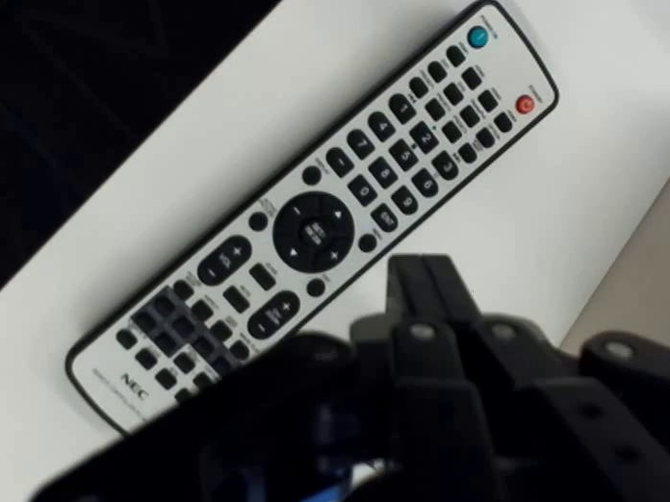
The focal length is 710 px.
How far does pixel (64, 329) sit from the remote near (342, 175)?
A: 0.06 meters
B: 0.12 meters
Answer: B
Please tell me the depth of pixel (233, 275) as seen from the camera.
A: 0.25 meters
B: 0.14 meters
C: 0.82 meters
D: 0.45 meters
Answer: A
i need the depth for the remote near (342, 175)
A: 0.16 meters
B: 0.25 meters
C: 0.10 meters
Answer: B
